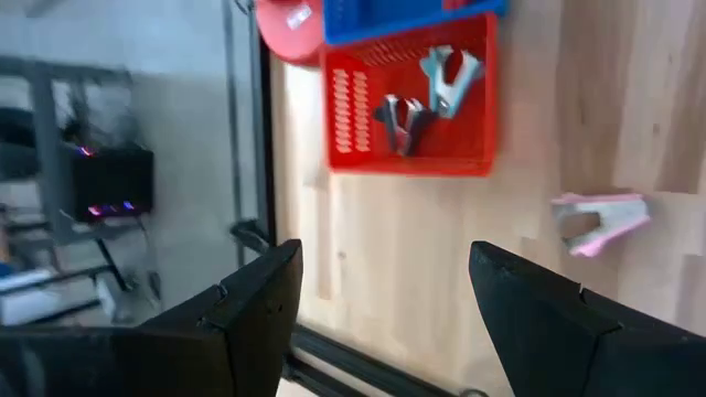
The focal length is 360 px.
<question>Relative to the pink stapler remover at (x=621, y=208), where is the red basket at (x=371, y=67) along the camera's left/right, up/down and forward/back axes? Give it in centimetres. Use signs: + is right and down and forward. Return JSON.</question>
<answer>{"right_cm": -17.1, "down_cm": -13.8, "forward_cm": 10.6}</answer>
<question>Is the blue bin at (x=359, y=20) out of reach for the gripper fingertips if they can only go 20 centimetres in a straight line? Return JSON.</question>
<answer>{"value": true}</answer>
